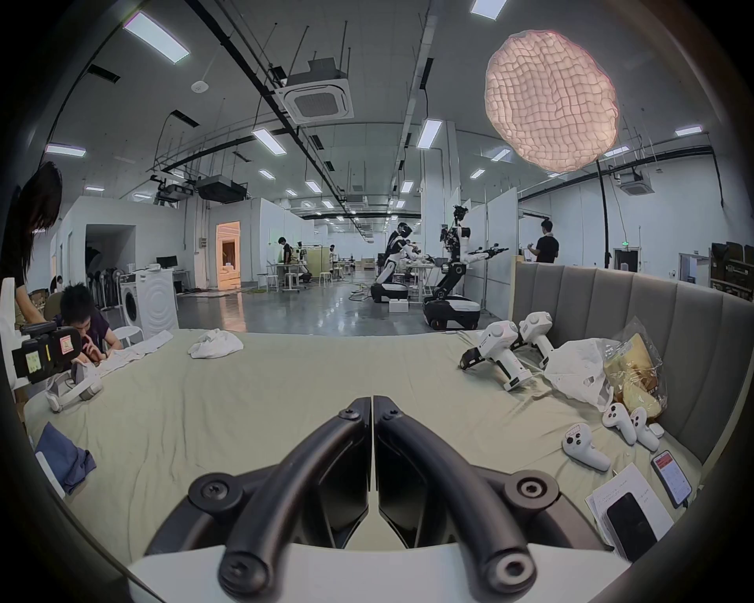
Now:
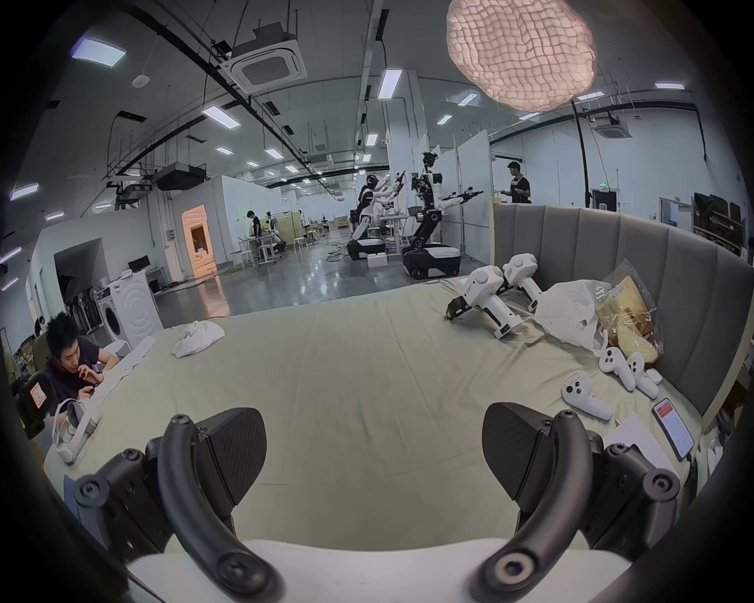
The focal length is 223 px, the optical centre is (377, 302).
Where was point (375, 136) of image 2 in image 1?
[410, 183]
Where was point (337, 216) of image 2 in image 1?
[365, 257]
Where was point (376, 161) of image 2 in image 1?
[409, 209]
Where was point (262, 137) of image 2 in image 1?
[304, 169]
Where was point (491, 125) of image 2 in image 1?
[521, 182]
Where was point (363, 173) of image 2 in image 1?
[395, 219]
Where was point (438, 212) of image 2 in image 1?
[462, 265]
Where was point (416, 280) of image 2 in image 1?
[434, 330]
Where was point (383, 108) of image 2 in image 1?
[421, 158]
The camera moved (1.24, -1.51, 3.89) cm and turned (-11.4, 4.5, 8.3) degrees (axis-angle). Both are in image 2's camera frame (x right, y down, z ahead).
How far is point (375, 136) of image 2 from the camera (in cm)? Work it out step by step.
Match in image 1: (410, 183)
Lens distortion: too large to triangulate
Depth by eye ≈ 547.0 cm
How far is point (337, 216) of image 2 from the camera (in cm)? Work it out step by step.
Match in image 1: (365, 257)
Lens distortion: small
With the camera's turn undone = (365, 257) rotated by (11.4, -4.5, -8.3) degrees = (336, 211)
Disparity in y = 211 - 216 = -5 px, too small to triangulate
Depth by eye ≈ 658.8 cm
